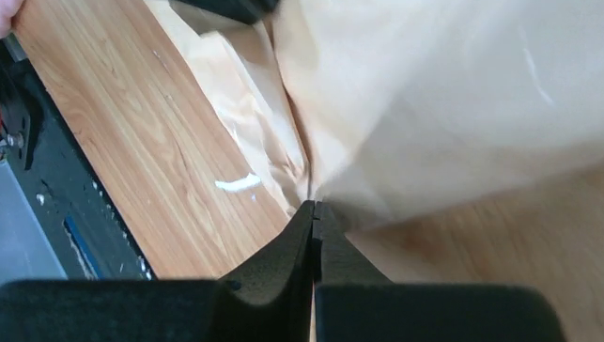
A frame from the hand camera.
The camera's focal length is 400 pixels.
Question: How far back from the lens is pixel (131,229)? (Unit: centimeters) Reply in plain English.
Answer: Looking through the camera, pixel (131,229) is about 27.0cm away.

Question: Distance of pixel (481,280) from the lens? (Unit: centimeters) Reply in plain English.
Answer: In camera coordinates, pixel (481,280) has a depth of 11.8cm.

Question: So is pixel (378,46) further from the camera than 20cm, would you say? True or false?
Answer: false

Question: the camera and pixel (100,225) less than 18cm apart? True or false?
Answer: false

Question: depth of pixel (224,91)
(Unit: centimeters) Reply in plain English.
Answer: The distance from the camera to pixel (224,91) is 16.3cm.

